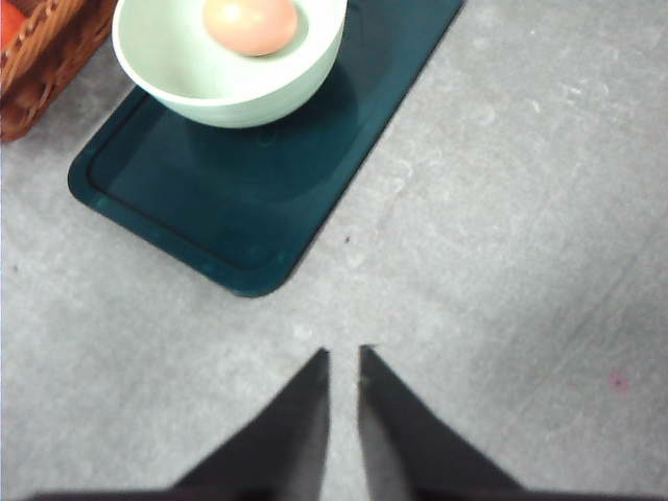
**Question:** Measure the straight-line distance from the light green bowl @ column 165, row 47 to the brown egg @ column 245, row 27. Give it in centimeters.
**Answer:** Around 5.6 cm, point to point.

